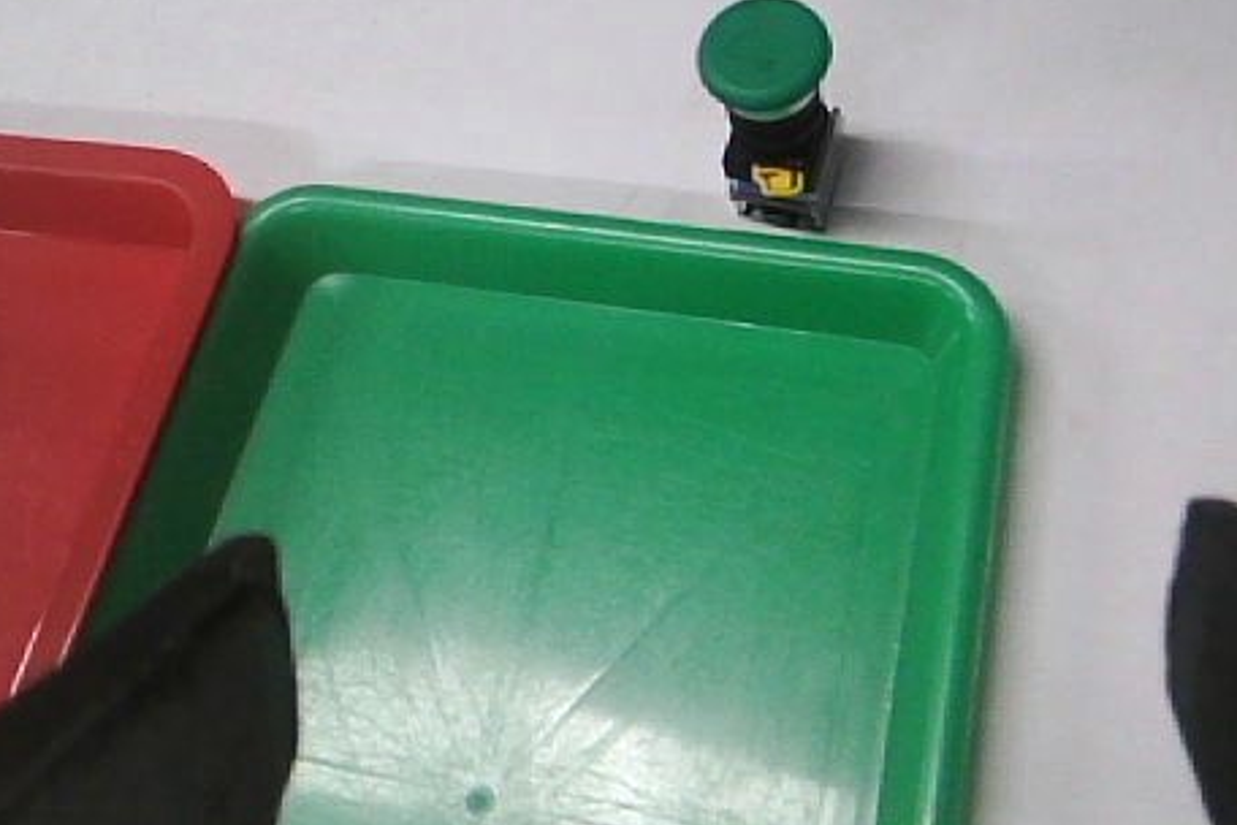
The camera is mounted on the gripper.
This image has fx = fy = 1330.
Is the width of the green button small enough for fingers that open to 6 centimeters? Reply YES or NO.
YES.
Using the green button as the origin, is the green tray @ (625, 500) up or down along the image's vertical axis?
Down.
